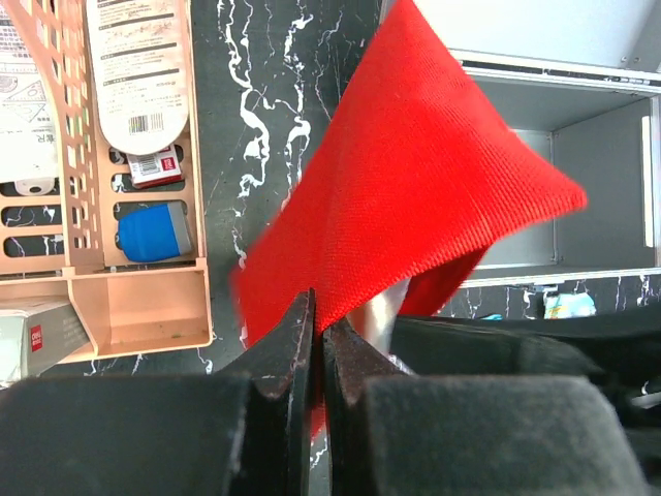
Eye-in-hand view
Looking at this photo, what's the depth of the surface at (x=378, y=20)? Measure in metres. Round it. 0.40 metres.
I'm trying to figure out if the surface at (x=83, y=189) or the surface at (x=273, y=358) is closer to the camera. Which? The surface at (x=273, y=358).
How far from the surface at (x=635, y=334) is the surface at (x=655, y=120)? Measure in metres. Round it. 0.31 metres.
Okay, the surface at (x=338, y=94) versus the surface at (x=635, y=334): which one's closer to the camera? The surface at (x=635, y=334).
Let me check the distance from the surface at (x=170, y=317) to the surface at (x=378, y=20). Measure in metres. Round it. 0.34 metres.
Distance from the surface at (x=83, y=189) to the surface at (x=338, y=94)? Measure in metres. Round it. 0.24 metres.
